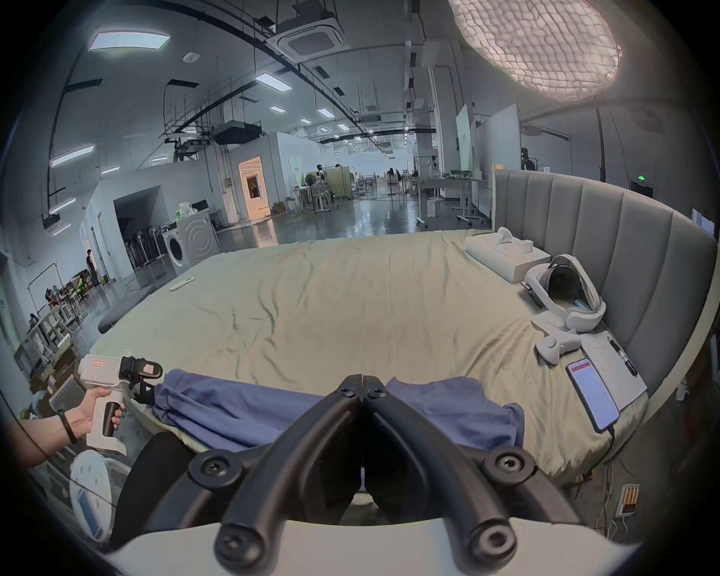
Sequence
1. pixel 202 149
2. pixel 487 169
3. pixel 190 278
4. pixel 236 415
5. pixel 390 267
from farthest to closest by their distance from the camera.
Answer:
pixel 202 149
pixel 487 169
pixel 190 278
pixel 390 267
pixel 236 415

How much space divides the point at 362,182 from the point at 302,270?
20.821 ft

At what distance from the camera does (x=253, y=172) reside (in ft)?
20.566

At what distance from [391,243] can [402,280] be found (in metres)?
0.376

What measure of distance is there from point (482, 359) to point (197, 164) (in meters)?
8.838

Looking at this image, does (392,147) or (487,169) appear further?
(392,147)

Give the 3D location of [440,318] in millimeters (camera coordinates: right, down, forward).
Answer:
(188, 70, 476)

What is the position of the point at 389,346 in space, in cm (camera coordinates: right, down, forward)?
(5.9, 11.8, 41.9)

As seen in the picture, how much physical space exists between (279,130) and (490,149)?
6730 millimetres

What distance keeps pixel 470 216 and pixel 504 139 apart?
5.202ft

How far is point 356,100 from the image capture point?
5.432 meters

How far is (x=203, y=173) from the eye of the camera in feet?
17.920

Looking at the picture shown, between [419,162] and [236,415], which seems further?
[419,162]

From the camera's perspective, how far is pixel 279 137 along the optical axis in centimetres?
564.5

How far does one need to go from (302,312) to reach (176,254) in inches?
116.38

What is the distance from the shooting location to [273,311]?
0.576m

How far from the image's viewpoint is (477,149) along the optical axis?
9.832 feet

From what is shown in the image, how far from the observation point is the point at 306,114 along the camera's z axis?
558.6 cm

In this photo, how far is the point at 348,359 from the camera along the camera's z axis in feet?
1.314

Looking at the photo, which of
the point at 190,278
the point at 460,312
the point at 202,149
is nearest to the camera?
the point at 460,312

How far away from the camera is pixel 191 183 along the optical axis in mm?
5173

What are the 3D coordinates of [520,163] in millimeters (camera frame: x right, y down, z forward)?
(1904, -1481, 1776)
